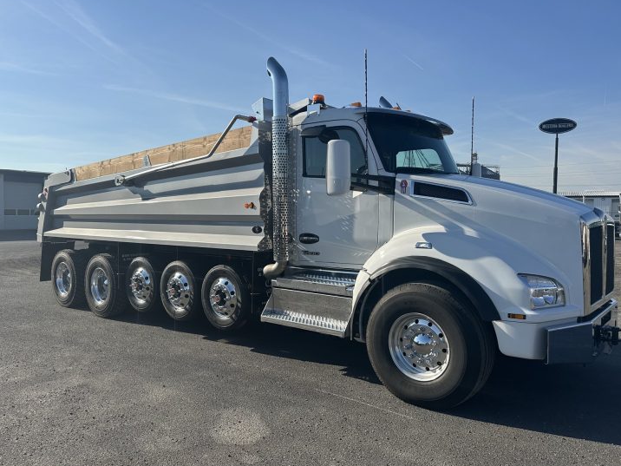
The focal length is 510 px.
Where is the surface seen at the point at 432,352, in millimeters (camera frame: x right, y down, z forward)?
(1059, 1040, 4411)

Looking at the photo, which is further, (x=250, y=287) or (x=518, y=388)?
(x=250, y=287)

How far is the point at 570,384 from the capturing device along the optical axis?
4980 mm

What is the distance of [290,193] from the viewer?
5.85 metres

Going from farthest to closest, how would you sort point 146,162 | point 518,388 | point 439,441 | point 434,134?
point 146,162
point 434,134
point 518,388
point 439,441

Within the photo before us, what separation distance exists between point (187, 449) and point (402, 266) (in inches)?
90.3

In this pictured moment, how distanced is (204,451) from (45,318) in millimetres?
6060

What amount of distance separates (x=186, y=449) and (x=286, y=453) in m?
0.72

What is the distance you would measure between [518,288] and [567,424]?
3.80ft

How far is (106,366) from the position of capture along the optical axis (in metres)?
5.68

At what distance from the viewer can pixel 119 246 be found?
27.5ft

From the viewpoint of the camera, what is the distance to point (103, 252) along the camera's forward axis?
8852mm

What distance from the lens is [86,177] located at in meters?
9.14

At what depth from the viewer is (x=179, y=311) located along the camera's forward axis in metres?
7.14

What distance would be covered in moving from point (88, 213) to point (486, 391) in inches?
285

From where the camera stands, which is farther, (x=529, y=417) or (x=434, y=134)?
(x=434, y=134)

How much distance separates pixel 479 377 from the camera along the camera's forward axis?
13.5 feet

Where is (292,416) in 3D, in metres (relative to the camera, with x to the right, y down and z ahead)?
(-0.15, 1.51, 4.21)

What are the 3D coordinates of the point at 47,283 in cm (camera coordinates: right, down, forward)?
(-657, 125, 1281)

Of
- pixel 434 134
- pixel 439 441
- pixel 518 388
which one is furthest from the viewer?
pixel 434 134

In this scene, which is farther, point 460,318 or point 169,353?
point 169,353

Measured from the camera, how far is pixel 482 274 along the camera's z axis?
13.6 feet

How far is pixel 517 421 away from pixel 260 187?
3.64 meters
